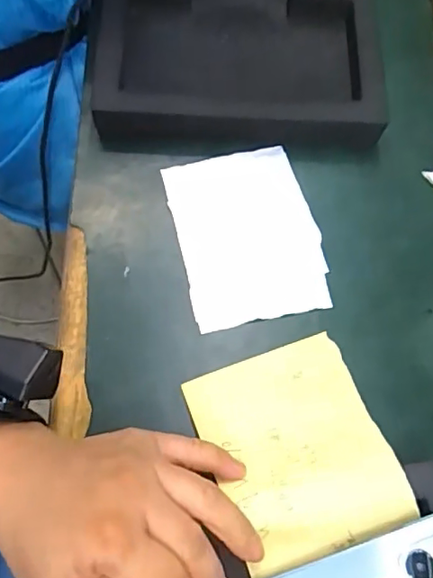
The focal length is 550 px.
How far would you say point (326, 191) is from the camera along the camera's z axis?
40.4cm

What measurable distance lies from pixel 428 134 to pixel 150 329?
0.903 feet

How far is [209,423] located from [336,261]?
5.81 inches

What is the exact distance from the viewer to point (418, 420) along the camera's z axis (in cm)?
35.9

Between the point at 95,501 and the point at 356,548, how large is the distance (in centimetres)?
14.7

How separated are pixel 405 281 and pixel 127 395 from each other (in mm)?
212

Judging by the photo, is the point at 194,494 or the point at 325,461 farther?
the point at 325,461

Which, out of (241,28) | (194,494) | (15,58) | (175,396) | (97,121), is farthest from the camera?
(15,58)

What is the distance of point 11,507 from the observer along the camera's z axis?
27.6 cm

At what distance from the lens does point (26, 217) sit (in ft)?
2.255

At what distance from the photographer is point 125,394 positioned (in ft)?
1.179

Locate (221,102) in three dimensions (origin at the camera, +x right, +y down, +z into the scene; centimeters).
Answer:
(0.4, -14.2, 40.7)

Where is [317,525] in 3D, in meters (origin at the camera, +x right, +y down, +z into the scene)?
(0.056, 0.131, 0.309)

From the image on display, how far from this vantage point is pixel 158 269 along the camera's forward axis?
386 mm

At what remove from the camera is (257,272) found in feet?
1.740

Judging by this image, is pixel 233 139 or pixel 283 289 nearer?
pixel 233 139

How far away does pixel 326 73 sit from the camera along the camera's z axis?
1.398ft

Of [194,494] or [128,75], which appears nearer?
[194,494]

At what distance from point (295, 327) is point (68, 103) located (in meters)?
0.337

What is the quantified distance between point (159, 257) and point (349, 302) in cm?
13.8

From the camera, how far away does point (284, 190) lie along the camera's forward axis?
0.494m

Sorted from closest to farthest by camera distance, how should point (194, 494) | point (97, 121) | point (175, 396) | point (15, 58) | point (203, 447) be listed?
point (194, 494) < point (203, 447) < point (175, 396) < point (97, 121) < point (15, 58)

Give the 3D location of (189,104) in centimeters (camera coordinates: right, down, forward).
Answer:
(-2.0, -13.7, 39.9)
